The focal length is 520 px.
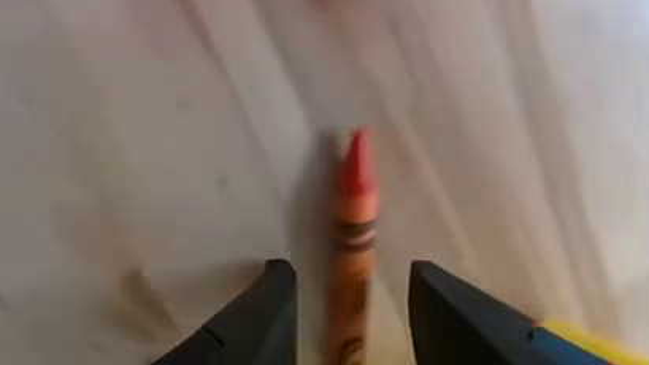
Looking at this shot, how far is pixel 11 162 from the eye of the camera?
0.093m

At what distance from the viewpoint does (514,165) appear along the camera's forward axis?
118 mm

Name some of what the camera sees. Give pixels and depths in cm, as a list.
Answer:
- thin red-orange wax crayon (346, 289): 11.2 cm

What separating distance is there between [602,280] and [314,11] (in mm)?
99

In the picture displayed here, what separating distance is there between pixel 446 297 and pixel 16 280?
82mm

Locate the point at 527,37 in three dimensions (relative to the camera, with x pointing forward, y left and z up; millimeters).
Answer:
(112, -44, 31)

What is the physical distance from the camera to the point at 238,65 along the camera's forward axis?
9.9 cm

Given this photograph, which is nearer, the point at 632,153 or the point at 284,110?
the point at 284,110

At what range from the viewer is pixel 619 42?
0.117 metres

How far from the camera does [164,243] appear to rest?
104 millimetres

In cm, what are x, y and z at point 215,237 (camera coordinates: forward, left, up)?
(10.6, 2.3, -1.1)

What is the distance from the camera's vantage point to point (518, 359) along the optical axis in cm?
6.4

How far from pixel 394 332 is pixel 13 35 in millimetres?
99

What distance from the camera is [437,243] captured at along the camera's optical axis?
0.118 metres

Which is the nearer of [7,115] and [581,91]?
[7,115]

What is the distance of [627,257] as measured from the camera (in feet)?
0.434

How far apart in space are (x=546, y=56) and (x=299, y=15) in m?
0.056
